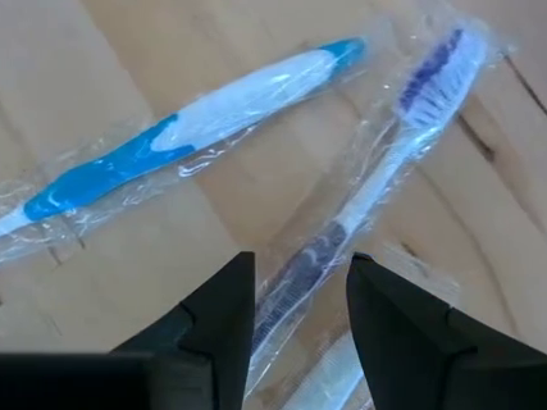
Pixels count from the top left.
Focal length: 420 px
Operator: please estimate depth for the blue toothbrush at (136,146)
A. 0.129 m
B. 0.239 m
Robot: A. 0.129 m
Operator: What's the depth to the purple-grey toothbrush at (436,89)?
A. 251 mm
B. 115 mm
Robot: B. 115 mm
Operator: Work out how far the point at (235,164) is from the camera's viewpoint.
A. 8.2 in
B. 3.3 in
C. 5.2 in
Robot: C. 5.2 in
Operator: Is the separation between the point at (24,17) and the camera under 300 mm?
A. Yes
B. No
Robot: A. Yes
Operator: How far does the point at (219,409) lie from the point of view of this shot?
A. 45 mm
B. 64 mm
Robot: B. 64 mm
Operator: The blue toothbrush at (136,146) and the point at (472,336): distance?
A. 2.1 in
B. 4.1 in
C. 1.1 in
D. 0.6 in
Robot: B. 4.1 in
